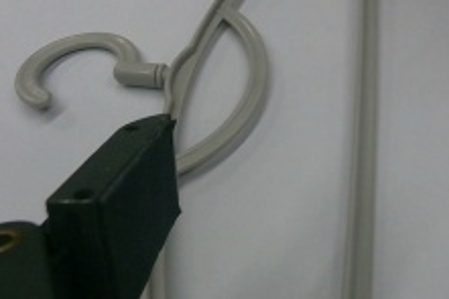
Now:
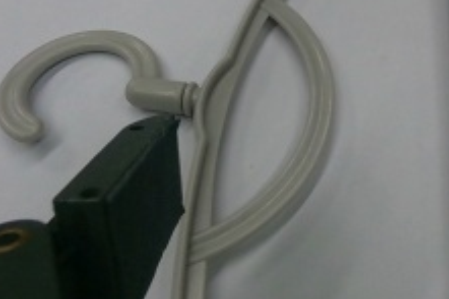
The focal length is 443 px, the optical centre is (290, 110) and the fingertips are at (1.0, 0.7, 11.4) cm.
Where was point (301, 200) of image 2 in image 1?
[240, 140]
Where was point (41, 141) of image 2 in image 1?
[49, 109]
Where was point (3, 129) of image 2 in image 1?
[20, 97]
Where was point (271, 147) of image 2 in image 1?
[220, 107]
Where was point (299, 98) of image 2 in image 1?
[243, 74]
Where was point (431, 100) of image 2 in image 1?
[341, 76]
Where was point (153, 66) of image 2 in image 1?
[134, 54]
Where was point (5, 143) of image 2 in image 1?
[21, 108]
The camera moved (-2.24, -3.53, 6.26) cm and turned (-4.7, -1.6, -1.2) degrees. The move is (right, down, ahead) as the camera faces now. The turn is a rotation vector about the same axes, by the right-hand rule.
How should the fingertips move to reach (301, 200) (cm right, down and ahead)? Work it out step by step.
In image 1: (240, 140)
Lens distortion: small
With the camera's turn undone = (240, 140) rotated by (4.7, 1.6, 1.2) degrees = (252, 103)
Disparity in y = 103 - 200 = -97 px
Pixels from centre = 103 - 110 = -7 px
Depth = (focal length * move down - pixels from centre * move ahead) / disparity = (443 * (-3.53) - (-7) * 6.26) / (-97) = (-1563.79 - (-43.82)) / (-97) = -1519.97 / (-97) = 15.7 cm
Right of the camera = (x - centre x) * depth / focal length = (301 - 290) * 15.7 / 443 = 0.4 cm
Down from the camera = (y - centre y) * depth / focal length = (200 - 110) * 15.7 / 443 = 3.2 cm
Offset = (right, down, depth) - fingertips = (0.4, 3.2, 15.7) - (1.0, 0.7, 11.4) = (-0.6, 2.5, 4.3) cm
Between the fingers? no
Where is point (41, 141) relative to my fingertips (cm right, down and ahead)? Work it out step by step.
In image 1: (49, 109)
Lens distortion: small
With the camera's turn undone = (49, 109) rotated by (4.7, 1.6, 1.2) degrees = (64, 68)
Disparity in y = 68 - 141 = -73 px
Pixels from centre = 68 - 110 = -42 px
Depth = (focal length * move down - pixels from centre * move ahead) / disparity = (443 * (-3.53) - (-42) * 6.26) / (-73) = (-1563.79 - (-262.92)) / (-73) = -1300.87 / (-73) = 17.8 cm
Right of the camera = (x - centre x) * depth / focal length = (41 - 290) * 17.8 / 443 = -10.0 cm
Down from the camera = (y - centre y) * depth / focal length = (141 - 110) * 17.8 / 443 = 1.2 cm
Offset = (right, down, depth) - fingertips = (-10.0, 1.2, 17.8) - (1.0, 0.7, 11.4) = (-11.0, 0.5, 6.4) cm
Between the fingers? no
